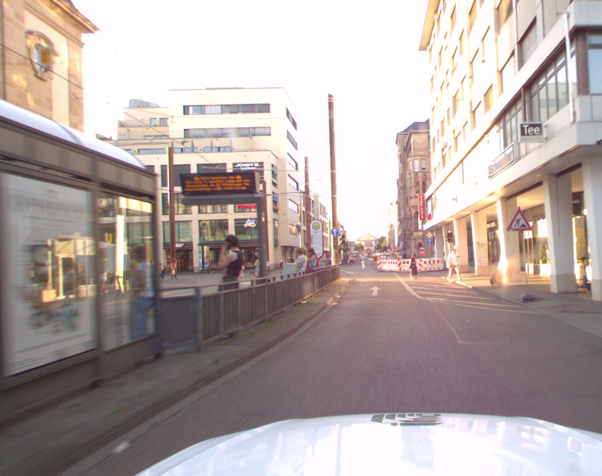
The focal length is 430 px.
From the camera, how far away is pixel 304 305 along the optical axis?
12.6m

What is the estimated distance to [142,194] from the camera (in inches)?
253

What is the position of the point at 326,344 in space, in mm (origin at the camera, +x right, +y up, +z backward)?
(510, -1857, -7590)

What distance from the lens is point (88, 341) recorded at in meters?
5.11

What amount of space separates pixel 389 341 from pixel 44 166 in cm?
544

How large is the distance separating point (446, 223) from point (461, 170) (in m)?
9.61

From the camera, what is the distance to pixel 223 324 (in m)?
7.51

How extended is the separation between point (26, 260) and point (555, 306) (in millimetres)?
11397

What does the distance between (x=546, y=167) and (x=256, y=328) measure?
10.4 metres

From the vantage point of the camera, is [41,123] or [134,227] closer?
[41,123]

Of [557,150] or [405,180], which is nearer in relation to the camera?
[557,150]

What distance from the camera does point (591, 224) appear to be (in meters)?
10.8

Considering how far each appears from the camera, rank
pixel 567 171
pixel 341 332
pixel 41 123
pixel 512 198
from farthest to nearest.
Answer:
pixel 512 198, pixel 567 171, pixel 341 332, pixel 41 123

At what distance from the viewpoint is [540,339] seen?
21.9ft

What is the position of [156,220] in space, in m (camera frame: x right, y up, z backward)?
(-1.91, 0.23, -6.63)

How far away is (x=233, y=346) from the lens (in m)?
7.22

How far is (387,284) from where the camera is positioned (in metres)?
22.4

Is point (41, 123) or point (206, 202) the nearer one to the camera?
point (41, 123)

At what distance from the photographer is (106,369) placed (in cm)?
534

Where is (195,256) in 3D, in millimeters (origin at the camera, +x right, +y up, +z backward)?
(-15322, -2994, -72029)

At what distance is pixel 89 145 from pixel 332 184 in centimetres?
2523

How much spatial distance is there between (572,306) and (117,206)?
10.7 m

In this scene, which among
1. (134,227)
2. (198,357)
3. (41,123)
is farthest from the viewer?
(198,357)
